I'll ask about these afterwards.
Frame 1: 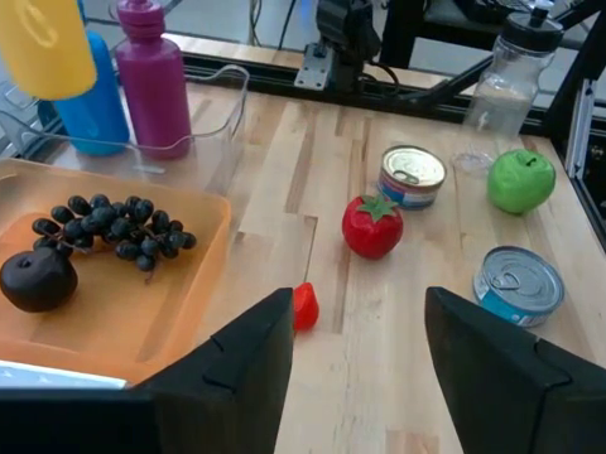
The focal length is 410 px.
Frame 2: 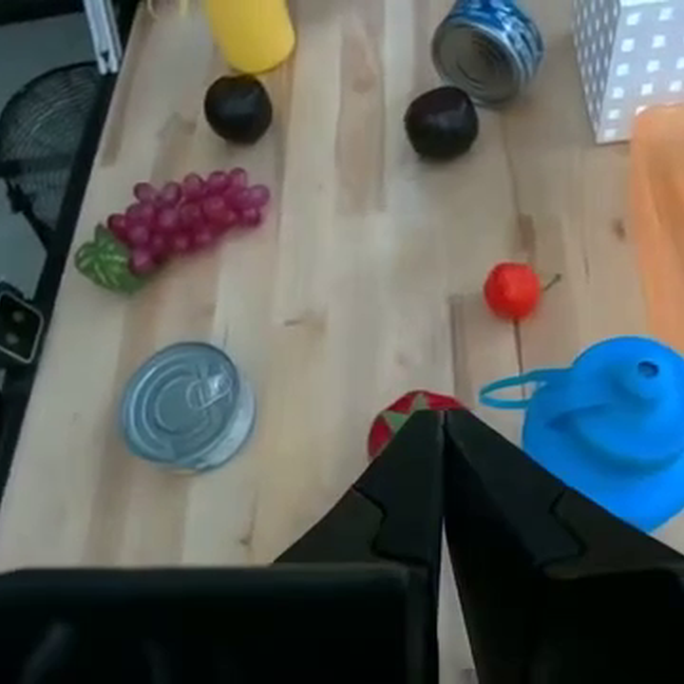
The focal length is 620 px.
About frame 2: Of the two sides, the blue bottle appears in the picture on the right.
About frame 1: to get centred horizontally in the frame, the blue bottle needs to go right.
